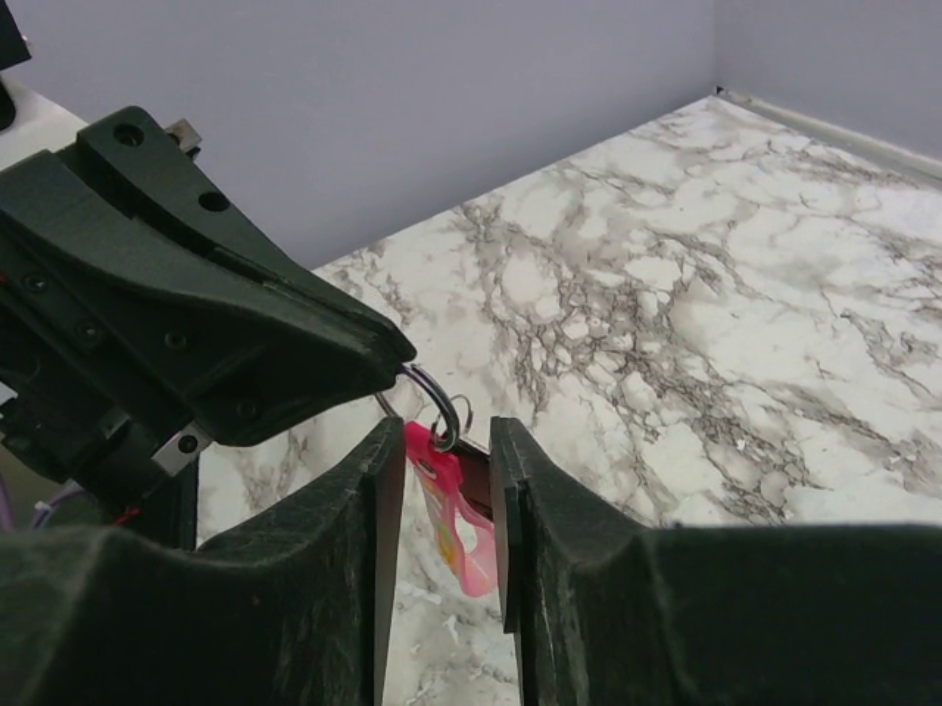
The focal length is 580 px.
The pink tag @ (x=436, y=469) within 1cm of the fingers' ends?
no
